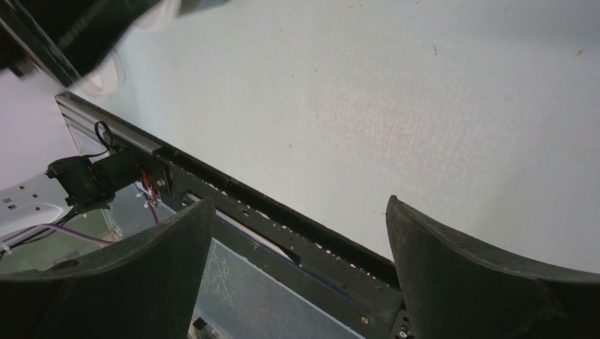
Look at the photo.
the spot at pixel column 317, row 44 distance from lens: 256 mm
the spot at pixel column 192, row 264 depth estimate: 117 mm
depth of the spot at pixel column 159, row 256: 90 mm
proximity winner the spot at pixel column 275, row 109 vs the spot at pixel column 504, row 209: the spot at pixel column 504, row 209
range to the spot at pixel column 294, row 152: 329 mm
the spot at pixel column 407, row 139 depth value: 249 mm
Euclidean distance the spot at pixel column 407, row 139 to the spot at pixel column 294, row 152: 124 mm
